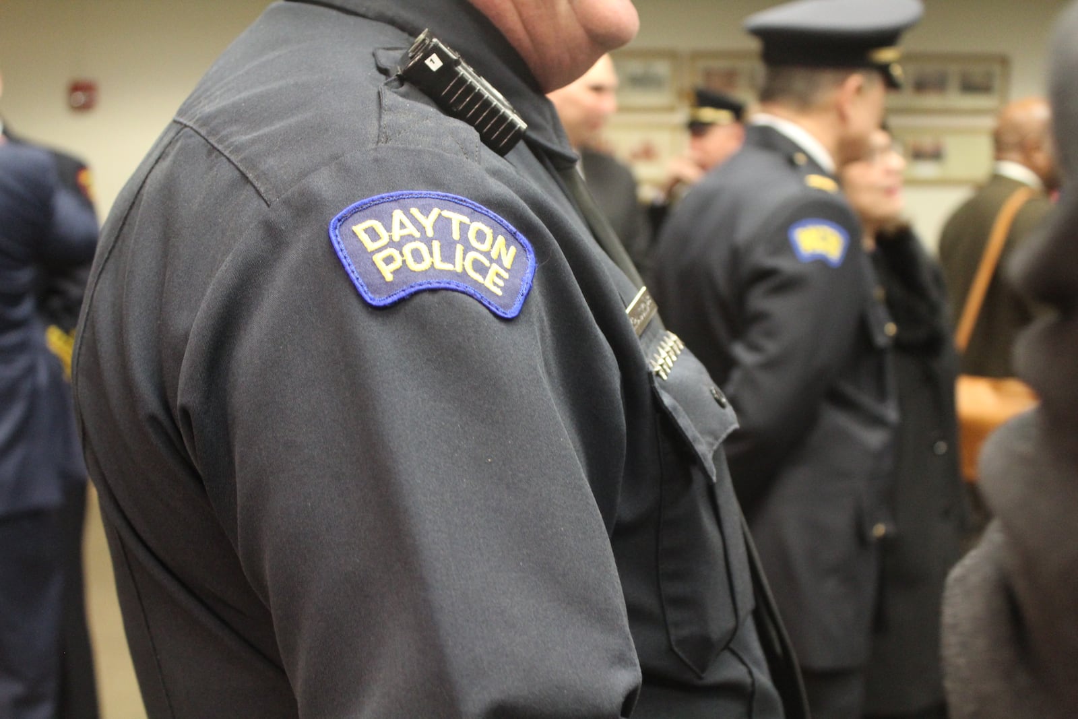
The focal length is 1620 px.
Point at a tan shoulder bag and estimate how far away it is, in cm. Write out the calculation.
Position in the image: (986, 390)
Edge pixels: (975, 481), (1017, 190)
Apparent size = √((1017 - 975)² + (481 - 190)²) = 294 px
Actual size ≈ 51.9 cm
Distance from the camera = focal length × actual size / apparent size = 1620 × 51.9 / 294 = 286.0 cm
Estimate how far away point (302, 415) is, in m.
1.33
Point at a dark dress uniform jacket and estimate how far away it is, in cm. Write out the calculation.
Position in the image: (791, 381)
Edge pixels: (748, 131), (847, 665)
Apparent size = √((847 - 748)² + (665 - 131)²) = 543 px
Actual size ≈ 77.1 cm
Distance from the camera = focal length × actual size / apparent size = 1620 × 77.1 / 543 = 230.0 cm
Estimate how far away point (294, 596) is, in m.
1.33
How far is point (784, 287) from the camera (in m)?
2.24
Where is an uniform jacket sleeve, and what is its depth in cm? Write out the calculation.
Position in the image: (790, 334)
Edge pixels: (756, 476), (822, 196)
Apparent size = √((822 - 756)² + (476 - 196)²) = 288 px
Actual size ≈ 39.9 cm
Distance from the camera = focal length × actual size / apparent size = 1620 × 39.9 / 288 = 224.4 cm
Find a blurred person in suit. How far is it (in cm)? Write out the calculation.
Position in the image: (978, 222)
Edge pixels: (971, 373), (1027, 97)
Apparent size = √((1027 - 971)² + (373 - 97)²) = 282 px
Actual size ≈ 55.2 cm
Distance from the camera = focal length × actual size / apparent size = 1620 × 55.2 / 282 = 317.1 cm
